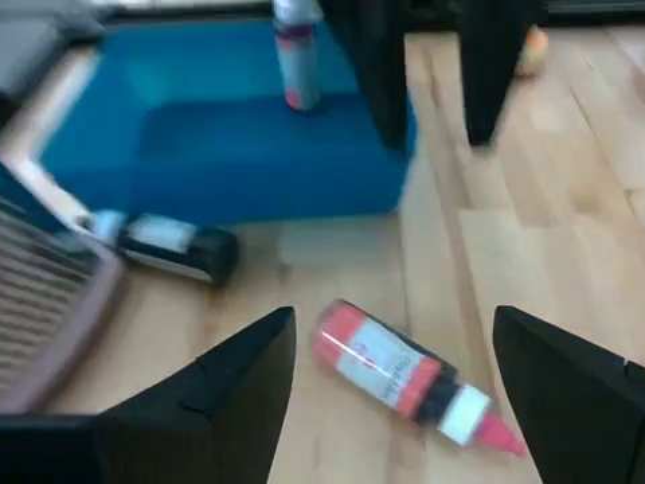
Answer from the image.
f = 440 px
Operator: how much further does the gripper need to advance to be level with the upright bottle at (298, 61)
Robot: 308 millimeters along the approach axis.
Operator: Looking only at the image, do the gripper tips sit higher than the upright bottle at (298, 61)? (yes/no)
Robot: No.
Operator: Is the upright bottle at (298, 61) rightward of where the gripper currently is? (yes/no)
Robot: No.
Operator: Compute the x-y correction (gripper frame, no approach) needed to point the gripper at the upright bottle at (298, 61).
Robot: Shift 63 millimeters left and 77 millimeters up.
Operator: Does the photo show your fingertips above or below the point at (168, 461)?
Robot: The fingertips appear above the point at (168, 461) in the photo.
